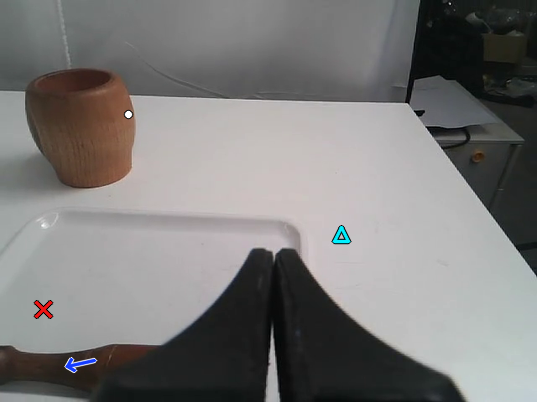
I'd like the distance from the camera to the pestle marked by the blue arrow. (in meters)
0.271 m
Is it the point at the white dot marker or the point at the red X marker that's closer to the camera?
the point at the red X marker
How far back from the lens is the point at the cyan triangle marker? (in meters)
0.420 m
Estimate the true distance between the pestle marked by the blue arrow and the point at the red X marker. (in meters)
0.076 m
